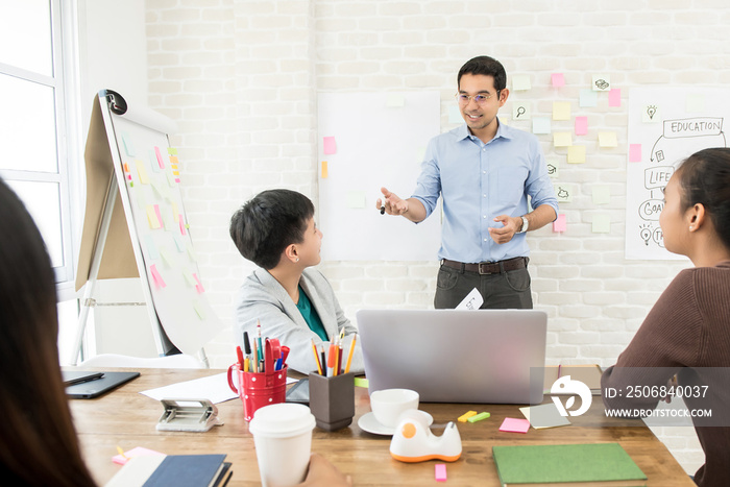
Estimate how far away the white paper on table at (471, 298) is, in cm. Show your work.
Edges: (476, 288), (457, 310)
True span: about 9.5 cm
Span in pixels = sqrt((476 - 457)^2 + (310 - 288)^2) = 29 px
Focal length: about 560 px
Distance from the camera = focal length * true span / span in pixels = 560 * 9.5 / 29 = 183.4 cm
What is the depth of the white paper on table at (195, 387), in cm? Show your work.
Edges: (139, 393), (225, 375)
True span: about 22.4 cm
Span in pixels = sqrt((225 - 139)^2 + (393 - 375)^2) = 88 px
Distance from the camera = focal length * true span / span in pixels = 560 * 22.4 / 88 = 142.5 cm
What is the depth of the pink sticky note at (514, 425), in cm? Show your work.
Edges: (500, 424), (529, 427)
True span: about 6.0 cm
Span in pixels = sqrt((529 - 500)^2 + (427 - 424)^2) = 29 px
Distance from the camera = focal length * true span / span in pixels = 560 * 6.0 / 29 = 115.9 cm
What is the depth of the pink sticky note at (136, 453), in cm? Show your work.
Edges: (114, 455), (164, 456)
True span: about 9.3 cm
Span in pixels = sqrt((164 - 114)^2 + (456 - 455)^2) = 50 px
Distance from the camera = focal length * true span / span in pixels = 560 * 9.3 / 50 = 104.2 cm
